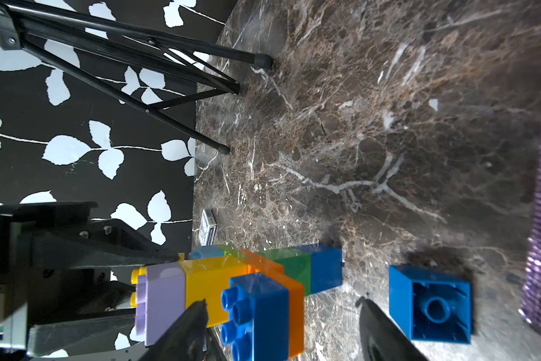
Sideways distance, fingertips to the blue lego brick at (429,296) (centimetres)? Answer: Maybe 8.6 cm right.
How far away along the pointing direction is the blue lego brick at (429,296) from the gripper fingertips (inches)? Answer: Still 0.8 in.
